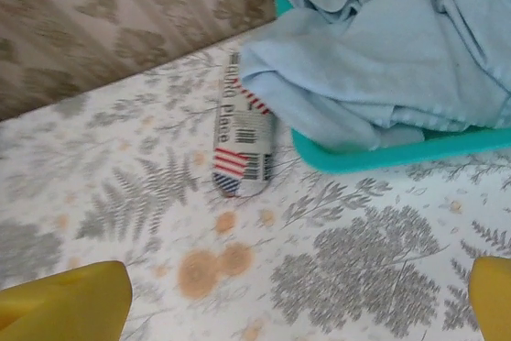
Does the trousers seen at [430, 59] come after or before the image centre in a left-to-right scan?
after
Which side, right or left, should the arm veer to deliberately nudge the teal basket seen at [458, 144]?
right
